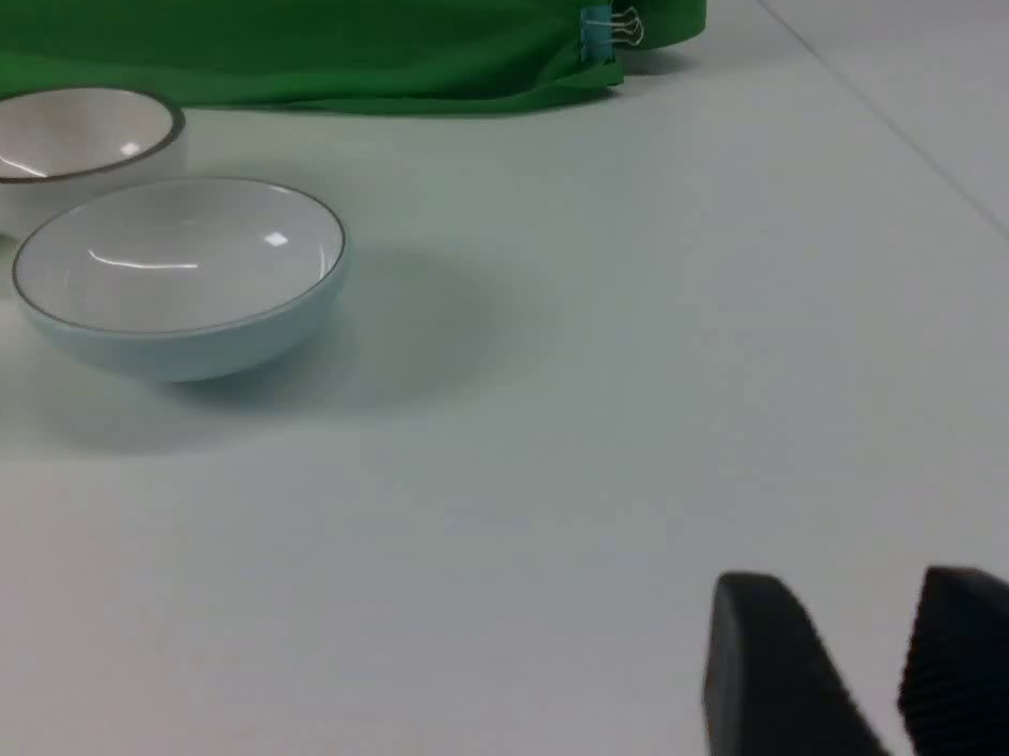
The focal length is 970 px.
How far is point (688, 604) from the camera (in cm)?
29.8
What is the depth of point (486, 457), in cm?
35.0
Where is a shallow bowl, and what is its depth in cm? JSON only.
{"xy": [181, 277], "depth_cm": 44.3}
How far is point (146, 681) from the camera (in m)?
0.272
